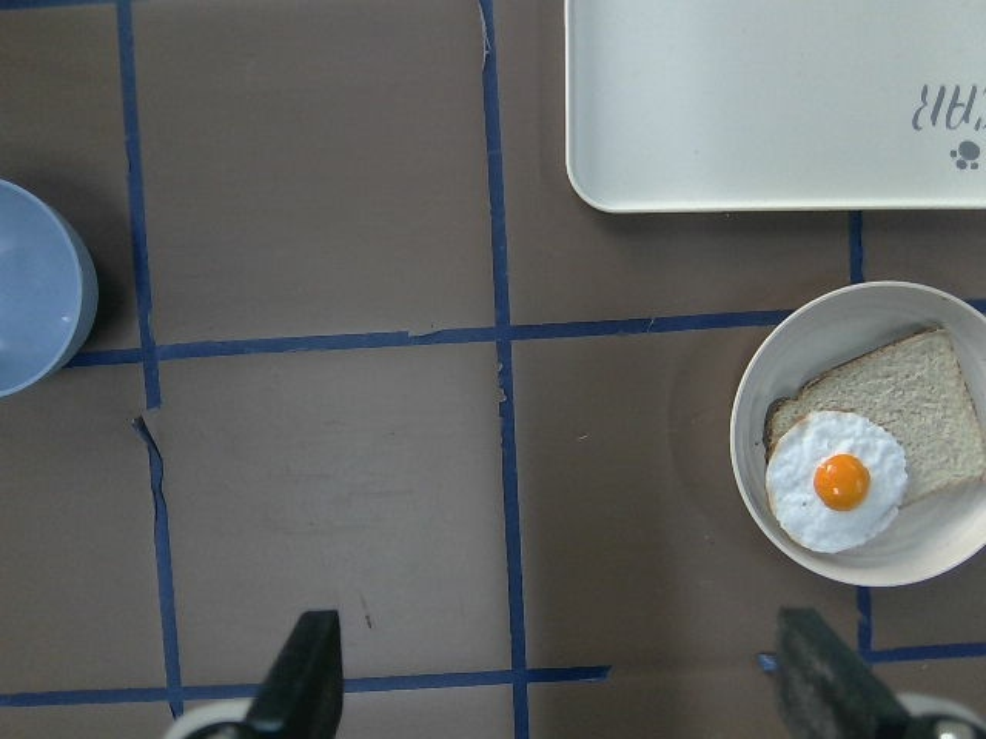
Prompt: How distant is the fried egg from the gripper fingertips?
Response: Something like 360 mm.

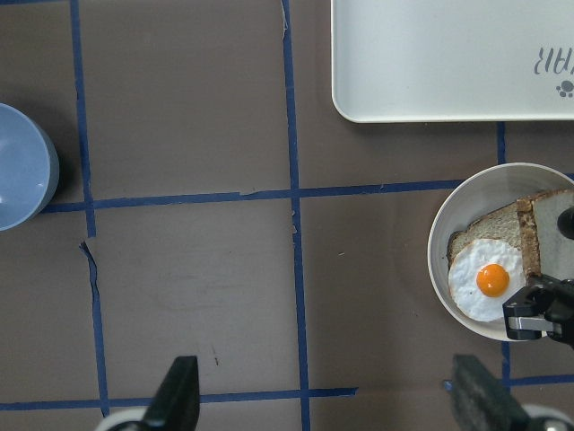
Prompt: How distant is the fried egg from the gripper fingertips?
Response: Something like 359 mm.

